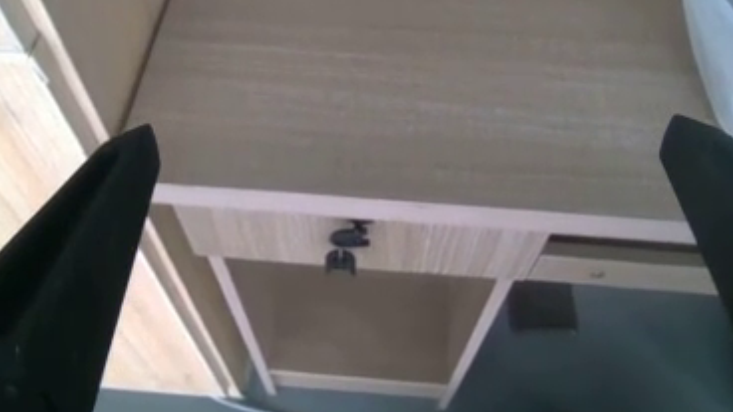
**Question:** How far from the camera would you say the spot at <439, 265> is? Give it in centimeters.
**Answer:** Close to 55.1 centimeters.

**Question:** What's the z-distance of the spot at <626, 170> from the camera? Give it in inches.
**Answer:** I'd say 17.9 inches.

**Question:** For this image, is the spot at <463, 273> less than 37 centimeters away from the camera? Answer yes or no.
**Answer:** No

